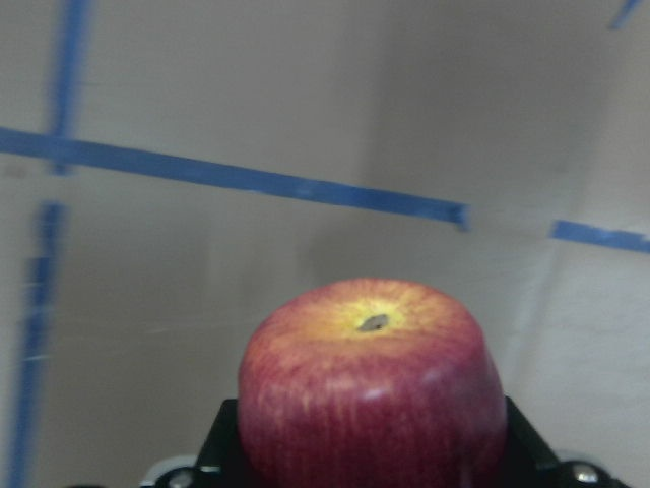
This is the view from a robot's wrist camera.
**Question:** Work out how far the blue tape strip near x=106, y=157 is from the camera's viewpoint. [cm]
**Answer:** 19.5cm

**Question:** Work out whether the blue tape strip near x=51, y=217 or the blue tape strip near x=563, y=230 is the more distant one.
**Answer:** the blue tape strip near x=563, y=230

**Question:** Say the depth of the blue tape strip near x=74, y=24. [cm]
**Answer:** 18.3cm

